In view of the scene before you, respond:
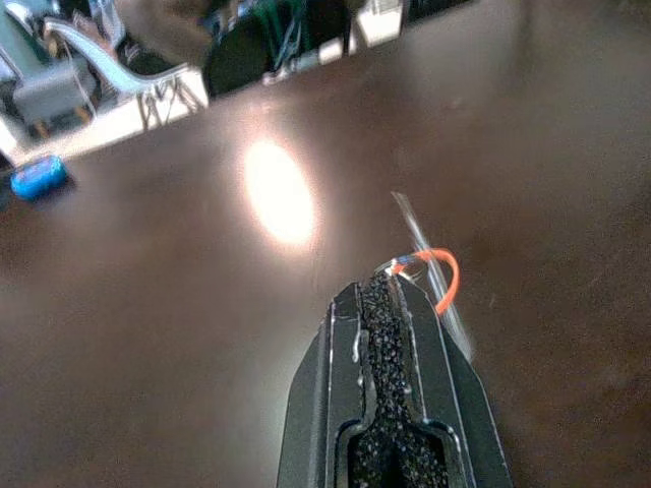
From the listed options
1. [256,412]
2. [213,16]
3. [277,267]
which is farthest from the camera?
[213,16]

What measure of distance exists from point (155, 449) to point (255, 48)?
2.974 ft

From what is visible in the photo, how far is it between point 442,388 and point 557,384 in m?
0.144

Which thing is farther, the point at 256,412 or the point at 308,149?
the point at 308,149

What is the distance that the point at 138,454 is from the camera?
0.218m

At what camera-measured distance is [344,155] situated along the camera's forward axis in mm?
405

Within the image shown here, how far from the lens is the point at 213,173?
451 millimetres

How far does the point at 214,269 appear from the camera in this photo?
0.322m

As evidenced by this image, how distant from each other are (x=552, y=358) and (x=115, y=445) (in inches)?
9.10

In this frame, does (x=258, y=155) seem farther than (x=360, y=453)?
Yes

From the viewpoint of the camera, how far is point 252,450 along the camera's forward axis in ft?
0.662

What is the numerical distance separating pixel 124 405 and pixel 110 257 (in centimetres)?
18.0

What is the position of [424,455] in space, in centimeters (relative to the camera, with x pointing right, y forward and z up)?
(1.5, 6.2, -3.3)

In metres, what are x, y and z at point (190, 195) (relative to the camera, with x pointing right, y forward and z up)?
(-0.142, 0.428, 0.047)

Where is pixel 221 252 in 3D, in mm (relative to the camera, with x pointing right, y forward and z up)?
(-87, 337, -9)

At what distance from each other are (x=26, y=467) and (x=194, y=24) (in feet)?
3.534

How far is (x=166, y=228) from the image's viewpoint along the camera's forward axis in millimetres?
393

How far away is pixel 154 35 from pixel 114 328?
0.944m

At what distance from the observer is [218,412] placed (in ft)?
0.731

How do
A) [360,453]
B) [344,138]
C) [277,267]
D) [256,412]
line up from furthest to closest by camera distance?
[344,138] → [277,267] → [256,412] → [360,453]

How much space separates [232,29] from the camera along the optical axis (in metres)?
0.893

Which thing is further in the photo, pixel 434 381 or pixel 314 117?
pixel 314 117

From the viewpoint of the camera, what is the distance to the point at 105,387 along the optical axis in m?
0.261
